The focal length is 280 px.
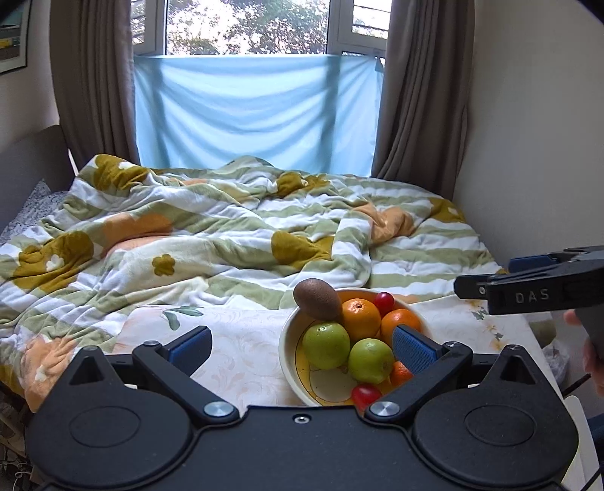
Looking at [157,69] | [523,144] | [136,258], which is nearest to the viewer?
[136,258]

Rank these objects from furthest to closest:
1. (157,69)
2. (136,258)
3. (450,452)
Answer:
(157,69) > (136,258) > (450,452)

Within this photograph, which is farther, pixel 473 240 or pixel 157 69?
pixel 157 69

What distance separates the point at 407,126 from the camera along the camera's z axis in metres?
1.174

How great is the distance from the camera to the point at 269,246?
74.9 centimetres

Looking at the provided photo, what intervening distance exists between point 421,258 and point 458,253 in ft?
0.463

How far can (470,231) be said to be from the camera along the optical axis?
3.039ft

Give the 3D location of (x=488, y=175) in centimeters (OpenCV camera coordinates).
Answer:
(81.9, -38.9, 99.9)

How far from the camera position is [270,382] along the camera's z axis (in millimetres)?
306

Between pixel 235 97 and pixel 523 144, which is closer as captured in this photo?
pixel 523 144

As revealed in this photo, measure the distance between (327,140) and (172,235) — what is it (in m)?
0.990

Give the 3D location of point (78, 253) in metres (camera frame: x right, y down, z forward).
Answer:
(-0.718, -0.032, 0.696)

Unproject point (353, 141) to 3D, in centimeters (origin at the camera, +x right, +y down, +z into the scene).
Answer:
(28.0, -66.8, 141.6)

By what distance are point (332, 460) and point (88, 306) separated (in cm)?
76.7

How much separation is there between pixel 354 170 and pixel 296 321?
1350mm

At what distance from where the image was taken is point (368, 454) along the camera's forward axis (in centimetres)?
4.7

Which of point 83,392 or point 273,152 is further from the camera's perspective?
point 273,152

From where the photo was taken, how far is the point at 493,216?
99.1 centimetres

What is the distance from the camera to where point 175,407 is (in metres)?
0.058

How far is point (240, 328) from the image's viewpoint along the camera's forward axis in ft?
1.198

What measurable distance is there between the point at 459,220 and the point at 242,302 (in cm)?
90.8

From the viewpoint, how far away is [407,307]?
1.192 feet

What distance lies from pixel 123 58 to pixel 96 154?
518 millimetres
